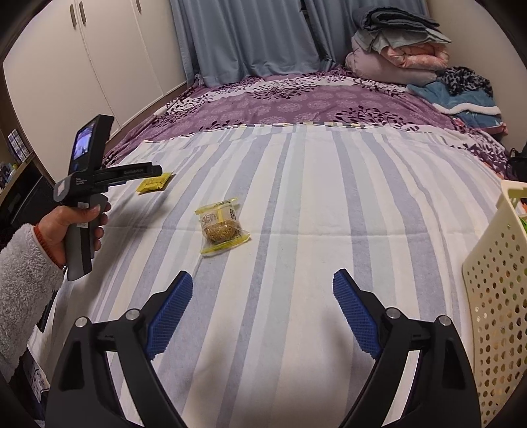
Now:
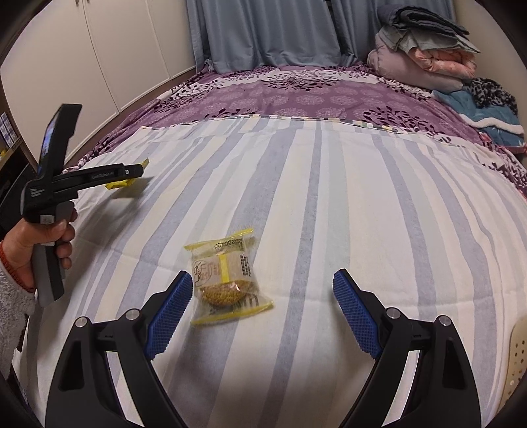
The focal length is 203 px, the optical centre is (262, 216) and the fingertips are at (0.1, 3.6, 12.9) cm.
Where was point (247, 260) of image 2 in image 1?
[233, 212]
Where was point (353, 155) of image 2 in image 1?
[312, 148]
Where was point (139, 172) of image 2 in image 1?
[159, 172]
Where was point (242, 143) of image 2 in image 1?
[231, 148]
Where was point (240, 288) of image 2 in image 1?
[230, 226]
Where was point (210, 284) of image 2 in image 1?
[212, 224]
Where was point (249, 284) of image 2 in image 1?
[235, 224]
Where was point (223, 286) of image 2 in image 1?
[219, 225]
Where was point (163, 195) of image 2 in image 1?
[175, 188]
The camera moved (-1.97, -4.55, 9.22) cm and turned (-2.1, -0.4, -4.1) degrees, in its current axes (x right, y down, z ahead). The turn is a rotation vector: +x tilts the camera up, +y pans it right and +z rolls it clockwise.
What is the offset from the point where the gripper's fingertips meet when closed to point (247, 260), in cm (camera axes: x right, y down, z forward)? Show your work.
In image 1: (233, 212)
Lens distortion: small
Corrected for the turn = (233, 212) rotated by (2.1, 0.4, 4.1) degrees = (235, 203)
Disparity in y = 203 - 260 = -57 px
Pixels from centre = 203 - 216 = -13 px
Depth = (focal length · move down - pixels from centre · move ahead) / disparity = (203 · (-4.55) - (-13) · 9.22) / (-57) = (-923.65 - (-119.86)) / (-57) = -803.79 / (-57) = 14.1 cm
Right of the camera = (x - centre x) · depth / focal length = (247 - 262) · 14.1 / 203 = -1.0 cm
Down from the camera = (y - centre y) · depth / focal length = (260 - 216) · 14.1 / 203 = 3.1 cm
From the fingertips = (right, down, depth) - fingertips = (-1.0, 3.1, 14.1) - (0.1, 3.6, 12.9) = (-1.1, -0.5, 1.2) cm
Between the fingers? maybe
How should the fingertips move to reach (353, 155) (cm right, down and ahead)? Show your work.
In image 1: (312, 148)
Lens distortion: too large to triangulate
Depth by eye ≈ 23.6 cm
Right of the camera ≈ 11.8 cm
Down from the camera ≈ -7.9 cm
From the fingertips = (right, down, depth) - fingertips = (11.8, -7.9, 23.6) - (0.1, 3.6, 12.9) = (11.7, -11.5, 10.7) cm
Between the fingers? no
